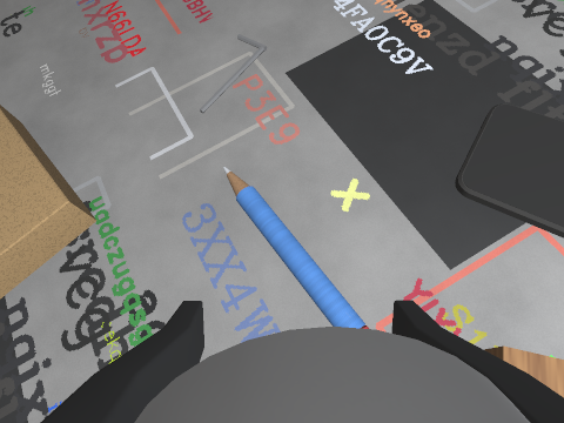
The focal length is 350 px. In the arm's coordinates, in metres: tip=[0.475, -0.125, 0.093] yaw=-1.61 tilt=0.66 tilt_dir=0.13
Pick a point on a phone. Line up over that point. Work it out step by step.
Phone: pixel (562, 181)
Where the gripper would land if it went straight down: (304, 338)
Offset right in the picture ≈ 0.145 m
Offset up in the picture ≈ 0.080 m
Picture right, in the arm's axes = (cos(yaw), sin(yaw)) = (cos(-1.61), sin(-1.61)) = (-0.039, -0.999)
Picture up, in the arm's axes = (-sin(yaw), cos(yaw)) = (0.999, -0.039)
Move = offset right * picture right + offset up * picture up = 0.145 * (-0.039, -0.999) + 0.080 * (0.999, -0.039) = (0.074, -0.148) m
Target = tip + move = (0.475, -0.125) + (0.074, -0.148) = (0.549, -0.273) m
Length of the move = sqrt(0.074^2 + (-0.148)^2) = 0.165 m
Lined up to begin with (within 0.02 m)? 0.165 >= 0.02, so no
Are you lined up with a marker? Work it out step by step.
Marker: pixel (295, 256)
Where the gripper would land if it went straight down: (304, 338)
Offset right in the picture ≈ -0.003 m
Offset up in the picture ≈ 0.041 m
Picture right, in the arm's axes = (cos(yaw), sin(yaw)) = (cos(-1.61), sin(-1.61)) = (-0.039, -0.999)
Picture up, in the arm's axes = (-sin(yaw), cos(yaw)) = (0.999, -0.039)
Move = offset right * picture right + offset up * picture up = -0.003 * (-0.039, -0.999) + 0.041 * (0.999, -0.039) = (0.041, 0.001) m
Target = tip + move = (0.475, -0.125) + (0.041, 0.001) = (0.516, -0.124) m
Length of the move = sqrt(0.041^2 + 0.001^2) = 0.041 m
Lined up (within 0.02 m)? 0.041 >= 0.02, so no
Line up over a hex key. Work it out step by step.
Hex key: pixel (237, 73)
Where the gripper would land if it went straight down: (304, 338)
Offset right in the picture ≈ -0.043 m
Offset up in the picture ≈ 0.191 m
Picture right, in the arm's axes = (cos(yaw), sin(yaw)) = (cos(-1.61), sin(-1.61)) = (-0.039, -0.999)
Picture up, in the arm's axes = (-sin(yaw), cos(yaw)) = (0.999, -0.039)
Move = offset right * picture right + offset up * picture up = -0.043 * (-0.039, -0.999) + 0.191 * (0.999, -0.039) = (0.192, 0.036) m
Target = tip + move = (0.475, -0.125) + (0.192, 0.036) = (0.667, -0.089) m
Length of the move = sqrt(0.192^2 + 0.036^2) = 0.195 m
Lined up to begin with (within 0.02 m)? 0.195 >= 0.02, so no
